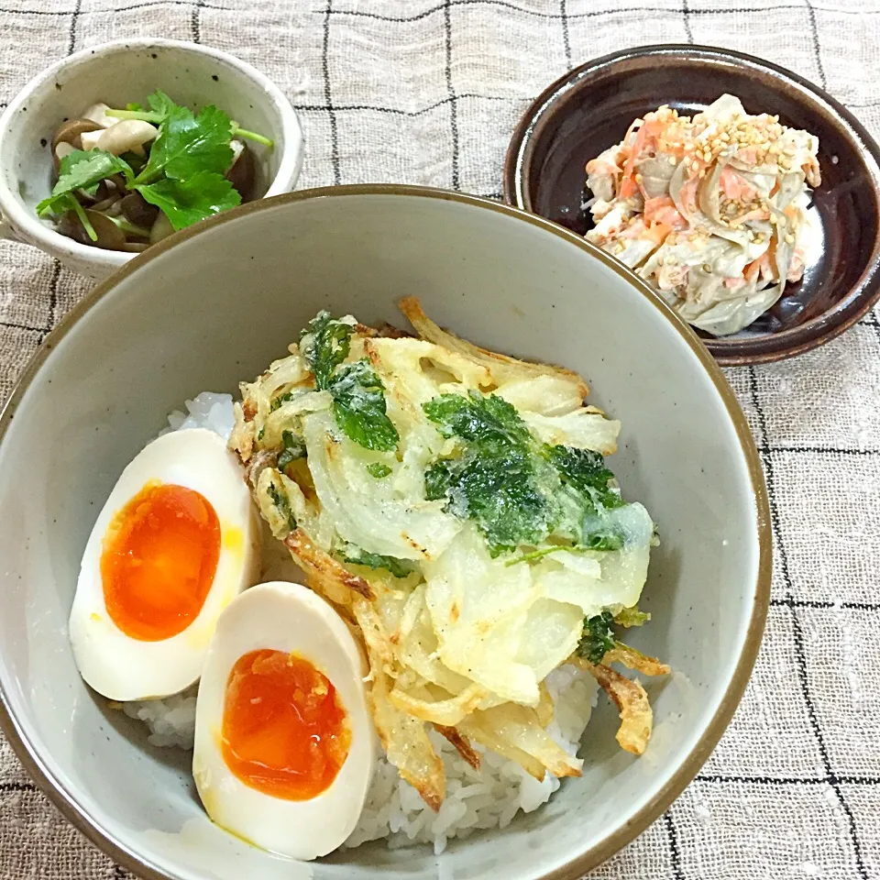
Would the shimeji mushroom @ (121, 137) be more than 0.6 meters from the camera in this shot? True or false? false
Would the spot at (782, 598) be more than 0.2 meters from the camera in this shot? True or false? true
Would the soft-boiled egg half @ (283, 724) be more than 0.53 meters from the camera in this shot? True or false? false
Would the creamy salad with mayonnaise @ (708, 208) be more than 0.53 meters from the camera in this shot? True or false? false
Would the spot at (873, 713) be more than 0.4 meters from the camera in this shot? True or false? false
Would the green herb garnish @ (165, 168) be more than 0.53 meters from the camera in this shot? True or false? false
